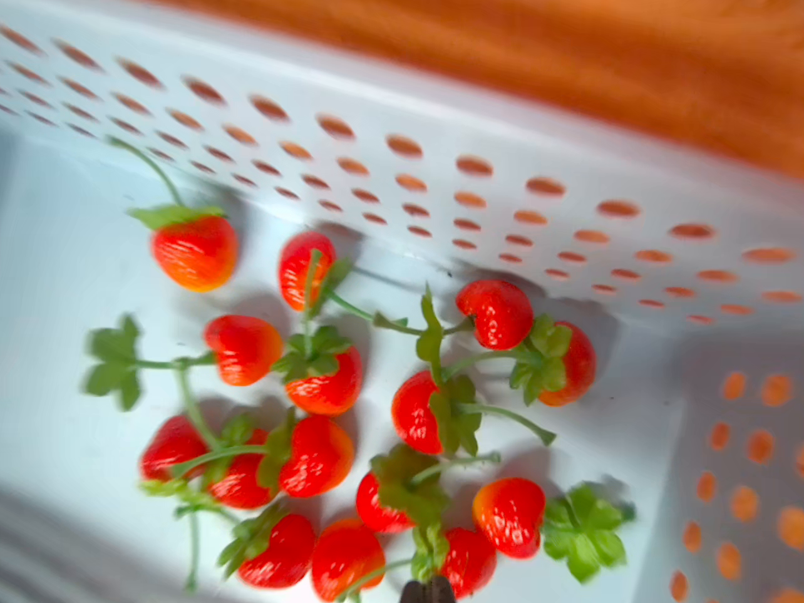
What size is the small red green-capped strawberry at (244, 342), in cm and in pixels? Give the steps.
Real size: about 2.3 cm
Edge pixels: (233, 315), (260, 379)
Apparent size = sqrt((260 - 233)^2 + (379 - 315)^2) = 69 px
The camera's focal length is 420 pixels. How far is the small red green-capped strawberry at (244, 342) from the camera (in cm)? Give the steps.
Depth = focal length * real size / apparent size = 420 * 2.3 / 69 = 14.0 cm
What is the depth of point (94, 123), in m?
0.132
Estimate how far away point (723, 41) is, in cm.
15.1
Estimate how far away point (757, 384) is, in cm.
11.7
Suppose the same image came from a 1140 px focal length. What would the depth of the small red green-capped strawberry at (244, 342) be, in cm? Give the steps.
Depth = focal length * real size / apparent size = 1140 * 2.3 / 69 = 38.0 cm
